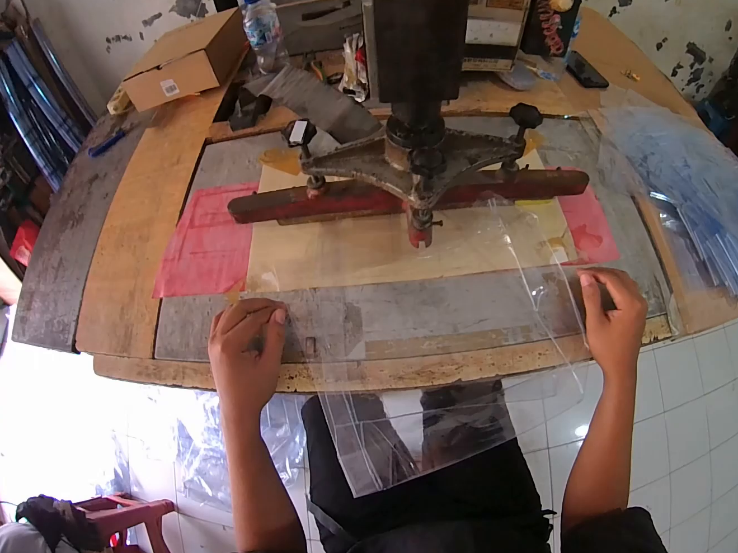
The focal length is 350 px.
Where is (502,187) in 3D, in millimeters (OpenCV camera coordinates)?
(165, -110, 397)

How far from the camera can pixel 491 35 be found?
16.46 inches

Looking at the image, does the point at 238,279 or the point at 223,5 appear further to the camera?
the point at 223,5

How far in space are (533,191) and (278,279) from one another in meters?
0.348

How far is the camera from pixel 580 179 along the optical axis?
39.3 centimetres

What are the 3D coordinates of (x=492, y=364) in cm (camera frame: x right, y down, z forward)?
(13.9, 10.2, 36.8)

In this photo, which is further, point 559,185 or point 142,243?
point 142,243

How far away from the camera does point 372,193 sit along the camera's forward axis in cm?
40.7

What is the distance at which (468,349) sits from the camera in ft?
1.238

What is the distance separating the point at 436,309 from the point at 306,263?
0.173 metres

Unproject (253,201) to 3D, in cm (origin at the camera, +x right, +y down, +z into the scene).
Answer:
(-14.9, -9.2, 41.5)

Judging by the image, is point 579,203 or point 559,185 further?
point 579,203

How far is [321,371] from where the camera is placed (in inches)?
15.11

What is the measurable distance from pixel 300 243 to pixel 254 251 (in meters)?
0.069

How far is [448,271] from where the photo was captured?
1.367 ft

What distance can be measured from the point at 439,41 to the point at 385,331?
30.3cm

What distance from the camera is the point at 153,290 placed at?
44.9cm

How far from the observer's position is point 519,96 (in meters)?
0.556

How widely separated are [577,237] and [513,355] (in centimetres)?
19.8

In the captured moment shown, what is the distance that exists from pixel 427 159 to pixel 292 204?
7.71 inches

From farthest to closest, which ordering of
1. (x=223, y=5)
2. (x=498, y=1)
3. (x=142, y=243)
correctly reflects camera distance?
1. (x=223, y=5)
2. (x=142, y=243)
3. (x=498, y=1)

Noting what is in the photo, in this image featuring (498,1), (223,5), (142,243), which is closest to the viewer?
(498,1)

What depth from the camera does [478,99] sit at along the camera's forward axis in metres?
0.558
